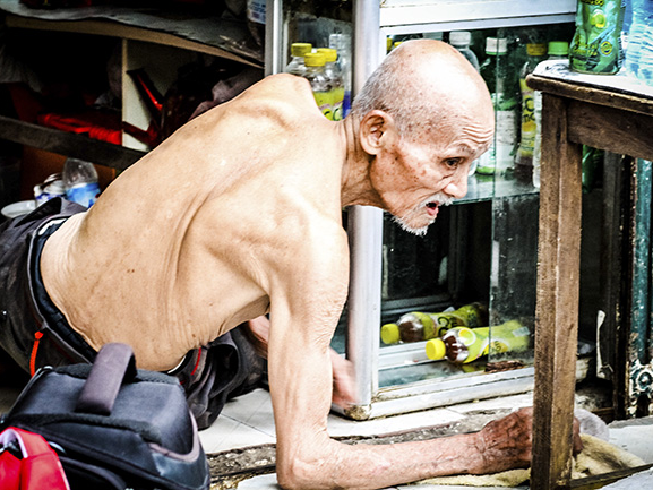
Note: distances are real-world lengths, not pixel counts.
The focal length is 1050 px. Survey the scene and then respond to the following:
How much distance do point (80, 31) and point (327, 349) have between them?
2310 mm

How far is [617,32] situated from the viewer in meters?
2.29

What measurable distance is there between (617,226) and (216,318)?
138cm

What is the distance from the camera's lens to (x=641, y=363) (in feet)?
10.7

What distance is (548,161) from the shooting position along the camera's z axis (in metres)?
2.32

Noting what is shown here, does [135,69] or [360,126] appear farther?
[135,69]

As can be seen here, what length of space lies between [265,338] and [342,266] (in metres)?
0.88

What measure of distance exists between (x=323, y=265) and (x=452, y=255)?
5.07ft

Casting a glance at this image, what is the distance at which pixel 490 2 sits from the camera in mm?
3079

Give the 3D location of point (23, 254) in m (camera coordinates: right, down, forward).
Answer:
(-0.81, 0.02, 2.83)

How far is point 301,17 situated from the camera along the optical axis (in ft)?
10.3

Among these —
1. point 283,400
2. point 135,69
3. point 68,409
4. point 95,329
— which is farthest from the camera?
point 135,69

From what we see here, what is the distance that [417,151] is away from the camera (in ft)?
7.83

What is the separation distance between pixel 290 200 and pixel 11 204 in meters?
2.62

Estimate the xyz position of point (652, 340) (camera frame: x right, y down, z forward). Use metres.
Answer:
(1.00, 0.29, 3.24)

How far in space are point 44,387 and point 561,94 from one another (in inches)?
48.7

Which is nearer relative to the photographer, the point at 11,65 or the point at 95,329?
the point at 95,329

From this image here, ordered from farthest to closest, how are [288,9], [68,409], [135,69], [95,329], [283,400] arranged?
1. [135,69]
2. [288,9]
3. [95,329]
4. [283,400]
5. [68,409]

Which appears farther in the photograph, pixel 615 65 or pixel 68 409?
pixel 615 65

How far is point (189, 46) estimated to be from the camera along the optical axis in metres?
3.56

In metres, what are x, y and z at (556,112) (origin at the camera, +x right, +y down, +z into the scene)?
(0.50, -0.29, 2.30)

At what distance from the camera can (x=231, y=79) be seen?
3483 millimetres

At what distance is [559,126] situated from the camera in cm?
230
